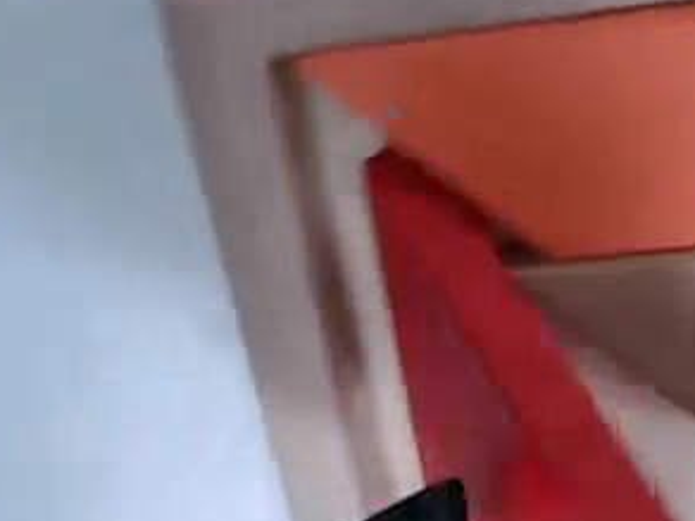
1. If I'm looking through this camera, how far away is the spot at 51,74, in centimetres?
I'd say 13.5 centimetres.
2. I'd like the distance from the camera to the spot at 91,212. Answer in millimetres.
Roughly 141 millimetres from the viewpoint.
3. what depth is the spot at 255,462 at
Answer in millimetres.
I'd say 154 millimetres.
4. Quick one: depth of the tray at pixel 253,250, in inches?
Depth: 5.3 inches.
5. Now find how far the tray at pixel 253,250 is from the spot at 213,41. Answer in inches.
Straight line: 1.0 inches.
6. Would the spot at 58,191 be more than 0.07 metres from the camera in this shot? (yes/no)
Yes.
